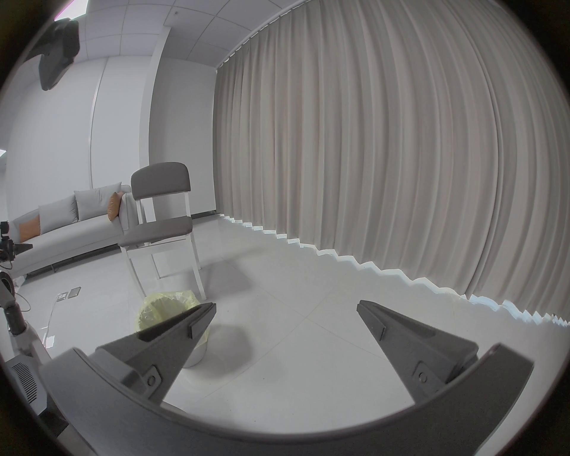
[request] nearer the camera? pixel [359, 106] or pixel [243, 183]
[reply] Pixel [359, 106].
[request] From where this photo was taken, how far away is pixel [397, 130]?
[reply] About 76.5 cm.
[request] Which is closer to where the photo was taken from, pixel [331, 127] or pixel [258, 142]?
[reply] Pixel [331, 127].
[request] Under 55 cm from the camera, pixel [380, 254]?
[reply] No.
